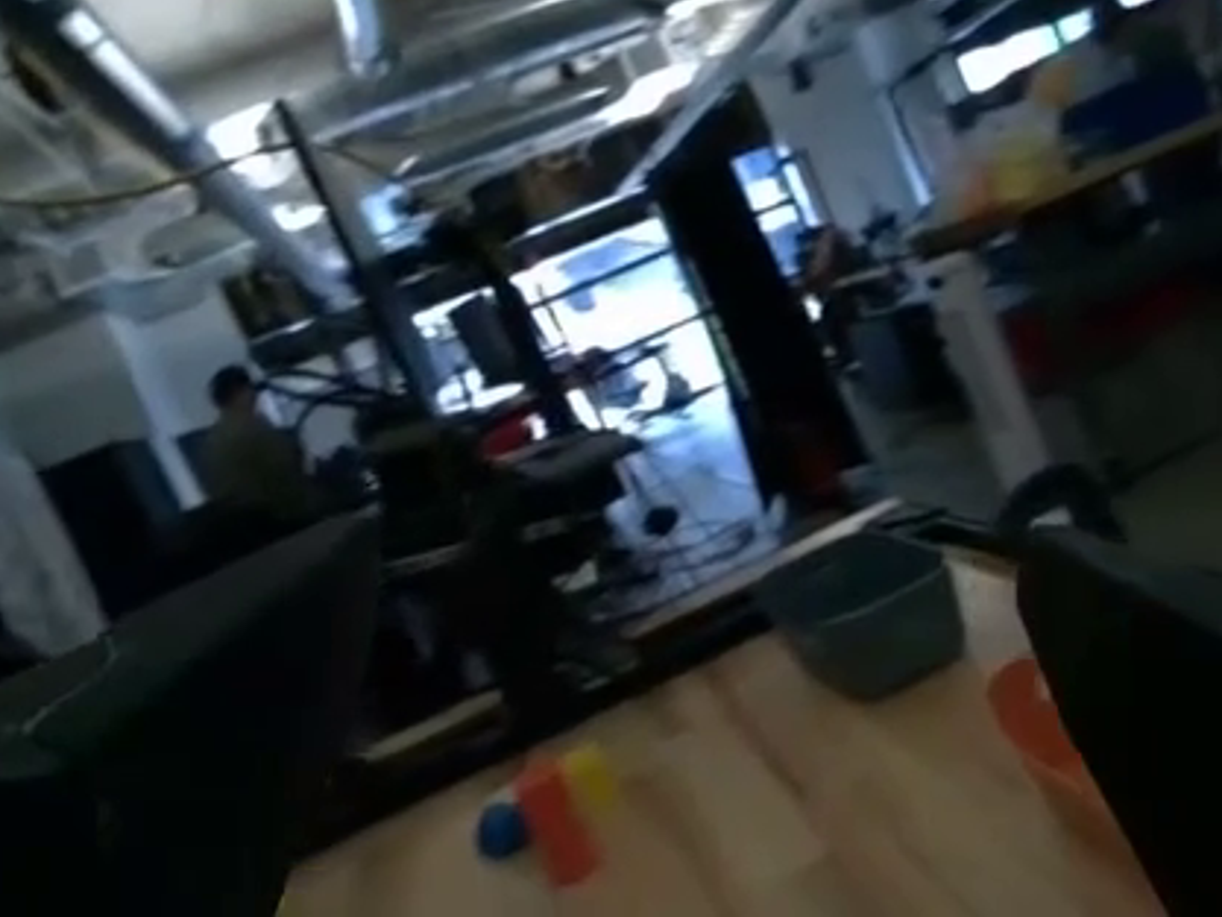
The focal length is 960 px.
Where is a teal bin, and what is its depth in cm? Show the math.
Location: (877, 628)
Edge pixels: (795, 651), (949, 574)
Span in the image = √((949 - 795)² + (651 - 574)²) = 172 px
Real span ≈ 11.5 cm
Distance = focal length · real span / span in the image = 960 · 11.5 / 172 = 64.2 cm
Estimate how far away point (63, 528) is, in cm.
481.2
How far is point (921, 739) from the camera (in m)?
0.533
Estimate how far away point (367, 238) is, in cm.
109.6
